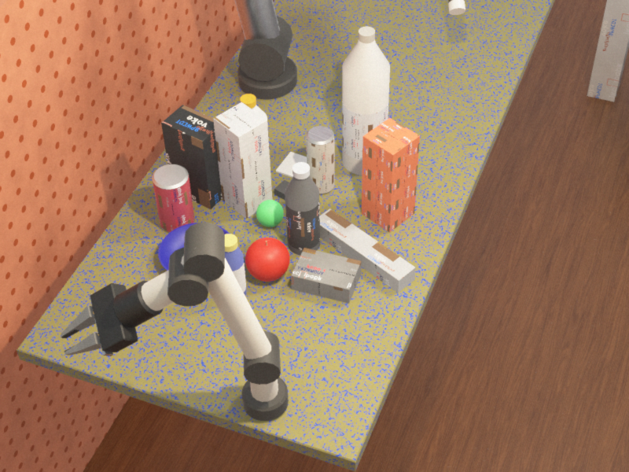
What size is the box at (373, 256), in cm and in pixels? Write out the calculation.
Actual size ≈ 21.0 cm
Endpoints: (320, 219), (410, 282)
Size in pixels = √((410 − 320)² + (282 − 219)²) = 110 px
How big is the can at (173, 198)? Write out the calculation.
Actual size ≈ 11.9 cm
Endpoints: (168, 164), (178, 226)
Size in pixels = √((178 − 168)² + (226 − 164)²) = 63 px
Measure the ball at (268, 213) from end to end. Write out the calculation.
Actual size ≈ 5.0 cm
Endpoints: (256, 213), (283, 213)
Size in pixels = 283 − 256 = 27 px
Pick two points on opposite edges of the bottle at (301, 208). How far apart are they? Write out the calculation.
Actual size ≈ 5.8 cm
Endpoints: (285, 209), (318, 207)
Size in pixels = √((318 − 285)² + (209 − 207)²) = 33 px
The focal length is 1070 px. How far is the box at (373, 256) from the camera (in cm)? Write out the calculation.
Distance from the camera = focal length × actual size / size in pixels = 1070 × 21.0 / 110 = 204.3 cm
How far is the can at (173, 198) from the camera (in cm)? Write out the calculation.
Distance from the camera = focal length × actual size / size in pixels = 1070 × 11.9 / 63 = 202.1 cm
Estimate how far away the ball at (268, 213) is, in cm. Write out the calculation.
Distance from the camera = focal length × actual size / size in pixels = 1070 × 5.0 / 27 = 198.1 cm
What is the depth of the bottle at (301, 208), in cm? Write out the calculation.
Distance from the camera = focal length × actual size / size in pixels = 1070 × 5.8 / 33 = 188.1 cm
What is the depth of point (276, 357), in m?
1.635
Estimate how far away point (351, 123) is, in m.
2.030
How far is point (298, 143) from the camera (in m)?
2.185
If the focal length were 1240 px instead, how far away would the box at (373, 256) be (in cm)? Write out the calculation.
Distance from the camera = focal length × actual size / size in pixels = 1240 × 21.0 / 110 = 236.7 cm
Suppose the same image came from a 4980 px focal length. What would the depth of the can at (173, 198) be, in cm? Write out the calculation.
Distance from the camera = focal length × actual size / size in pixels = 4980 × 11.9 / 63 = 940.7 cm
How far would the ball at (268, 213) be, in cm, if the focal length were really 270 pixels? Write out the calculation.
Distance from the camera = focal length × actual size / size in pixels = 270 × 5.0 / 27 = 50.0 cm
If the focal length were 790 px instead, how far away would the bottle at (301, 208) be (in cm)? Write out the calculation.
Distance from the camera = focal length × actual size / size in pixels = 790 × 5.8 / 33 = 138.8 cm
